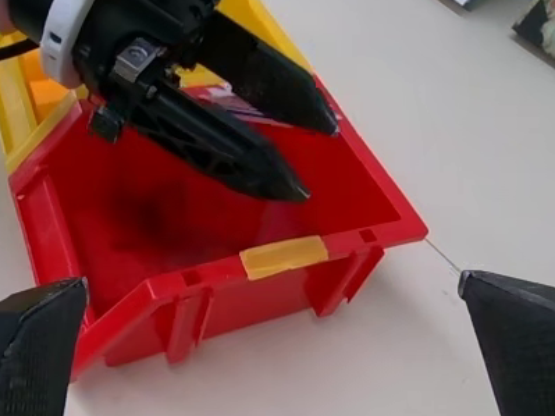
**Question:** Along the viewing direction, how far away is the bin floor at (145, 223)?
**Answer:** 31.6 cm

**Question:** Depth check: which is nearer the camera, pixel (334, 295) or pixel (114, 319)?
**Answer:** pixel (114, 319)

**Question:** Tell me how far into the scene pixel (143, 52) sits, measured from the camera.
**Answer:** 19.5 cm

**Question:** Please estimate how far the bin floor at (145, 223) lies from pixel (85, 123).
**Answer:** 7.5 cm

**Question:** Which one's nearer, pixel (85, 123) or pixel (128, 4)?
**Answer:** pixel (128, 4)

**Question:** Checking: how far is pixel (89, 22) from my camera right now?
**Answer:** 19.3 cm

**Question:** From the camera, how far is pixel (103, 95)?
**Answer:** 20.5 cm

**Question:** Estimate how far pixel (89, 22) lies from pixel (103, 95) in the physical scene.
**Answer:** 2.6 cm

